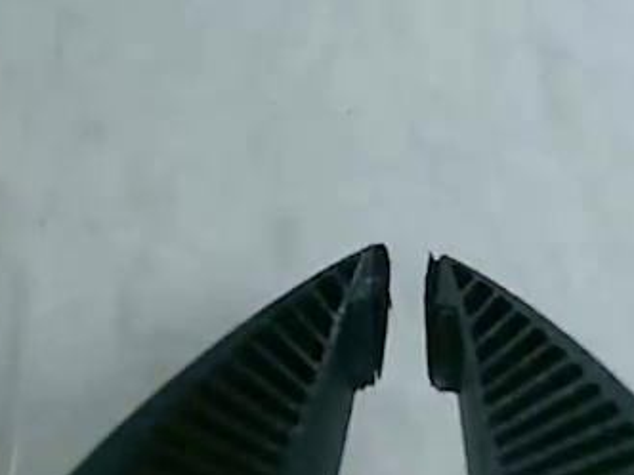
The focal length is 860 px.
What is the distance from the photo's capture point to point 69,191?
19.7cm

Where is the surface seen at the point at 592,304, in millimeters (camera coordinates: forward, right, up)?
(176, 58, -14)

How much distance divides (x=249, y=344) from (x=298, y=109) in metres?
0.100

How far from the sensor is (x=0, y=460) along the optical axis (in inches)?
6.74

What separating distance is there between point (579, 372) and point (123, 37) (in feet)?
0.485

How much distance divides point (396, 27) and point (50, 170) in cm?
8.5

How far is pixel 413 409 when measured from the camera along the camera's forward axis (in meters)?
0.167

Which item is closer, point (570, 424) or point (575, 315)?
point (570, 424)

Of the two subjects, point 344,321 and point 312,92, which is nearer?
point 344,321

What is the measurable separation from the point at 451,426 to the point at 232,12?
114mm

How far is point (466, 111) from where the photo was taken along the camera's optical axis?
19.8cm

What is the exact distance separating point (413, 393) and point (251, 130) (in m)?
0.072

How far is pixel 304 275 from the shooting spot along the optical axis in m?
0.184

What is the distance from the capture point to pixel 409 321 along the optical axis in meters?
0.177

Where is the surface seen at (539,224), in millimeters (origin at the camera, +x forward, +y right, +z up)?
(185, 49, 3)

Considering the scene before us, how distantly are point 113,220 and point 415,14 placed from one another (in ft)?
0.282

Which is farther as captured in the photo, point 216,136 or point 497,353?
point 216,136

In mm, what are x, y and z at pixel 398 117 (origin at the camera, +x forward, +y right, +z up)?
(199, 19, 28)

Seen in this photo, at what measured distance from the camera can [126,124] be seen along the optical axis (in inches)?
8.01

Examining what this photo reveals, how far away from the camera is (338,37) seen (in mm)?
209

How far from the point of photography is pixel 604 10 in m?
0.206
